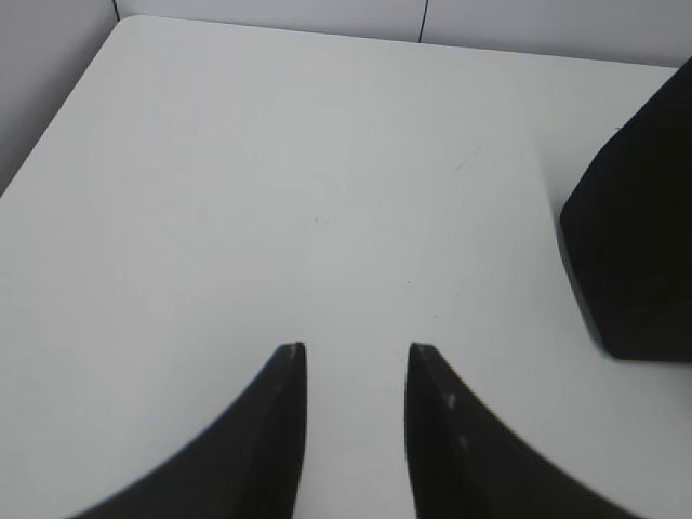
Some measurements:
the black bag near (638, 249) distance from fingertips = 30.7cm.
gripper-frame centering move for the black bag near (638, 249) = 19.0cm right / 5.6cm down.
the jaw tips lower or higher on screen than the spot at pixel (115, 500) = Higher.
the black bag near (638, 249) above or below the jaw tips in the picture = Above.
